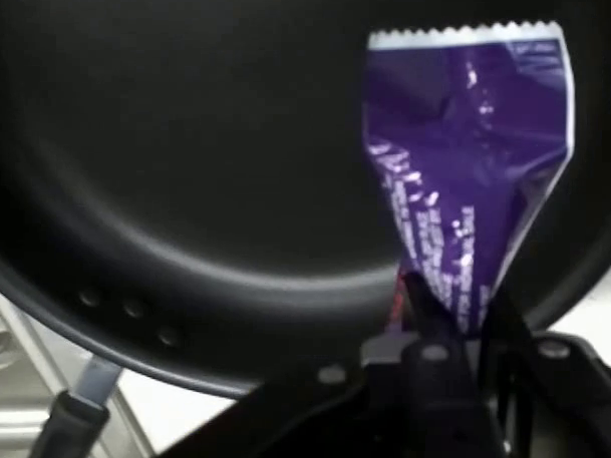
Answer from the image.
For a two-finger grasp, how wide is the purple packet?
=> About 1.4 inches across.
When you look at this picture and think about how far things are from the camera, which would you say is nearer, the purple packet or the black frying pan?
=> Going with the purple packet.
Can u tell how long the purple packet is
=> It's 2.5 inches long.
How far are the purple packet at pixel (468, 121) and the black frying pan at pixel (193, 89) from each other?
=> It comes to 7.0 inches.
